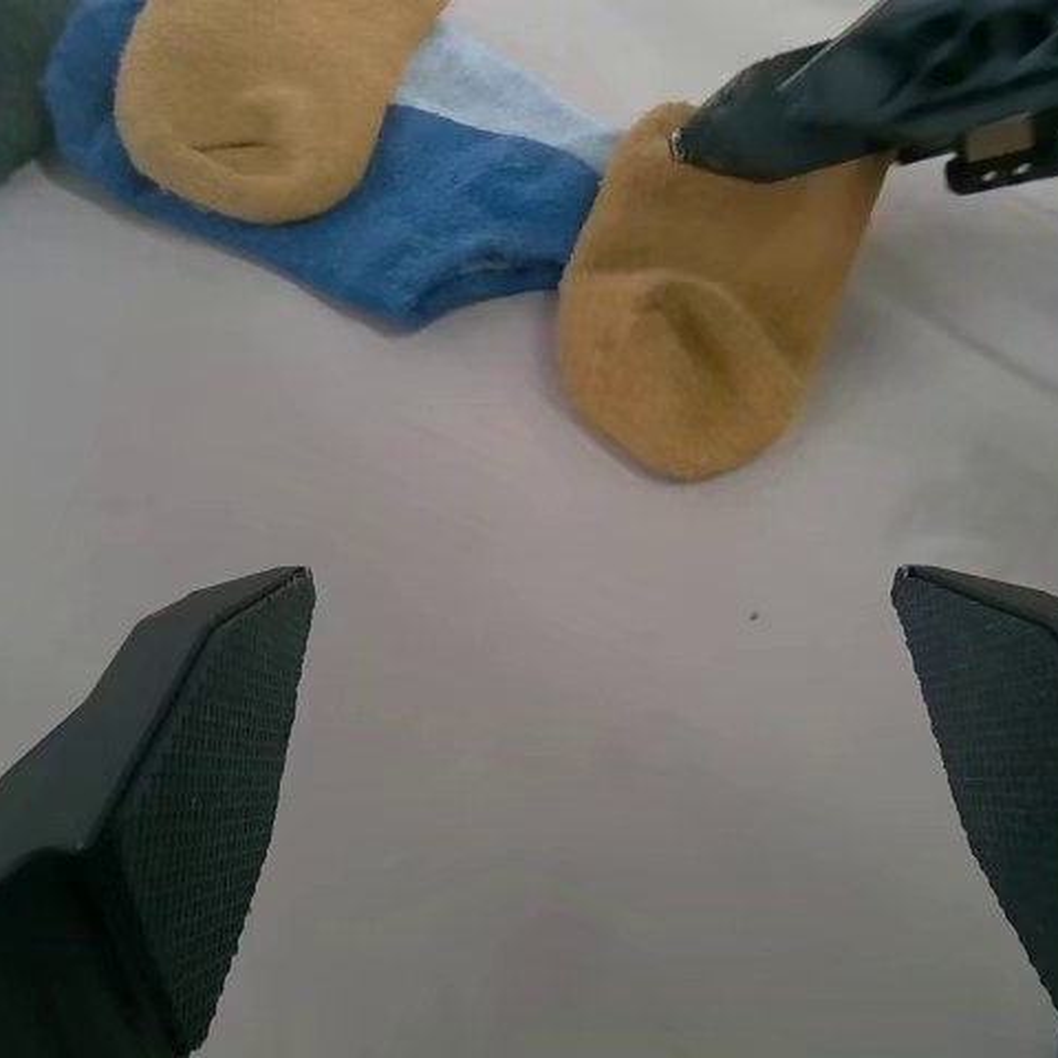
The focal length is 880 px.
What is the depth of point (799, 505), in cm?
20.3
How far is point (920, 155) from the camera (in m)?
0.22
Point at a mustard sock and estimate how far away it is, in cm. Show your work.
Pixel: (702, 331)
Endpoints: (575, 242), (827, 335)
Size in pixels = sqrt((827 - 575)^2 + (335 - 242)^2) = 269 px
Physical size: about 7.1 cm
Depth = focal length * physical size / size in pixels = 880 * 7.1 / 269 = 23.2 cm
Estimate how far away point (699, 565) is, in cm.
18.9
